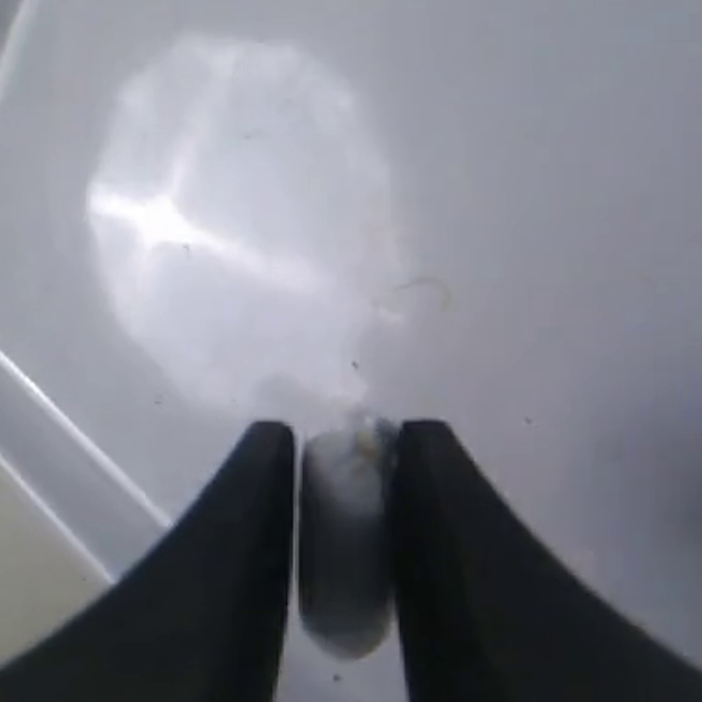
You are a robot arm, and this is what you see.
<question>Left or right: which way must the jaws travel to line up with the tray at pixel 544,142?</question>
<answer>right</answer>
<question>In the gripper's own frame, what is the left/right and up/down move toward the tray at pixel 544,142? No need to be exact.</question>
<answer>right 4 centimetres and up 3 centimetres</answer>
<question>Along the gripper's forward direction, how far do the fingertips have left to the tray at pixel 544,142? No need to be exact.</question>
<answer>about 6 centimetres</answer>
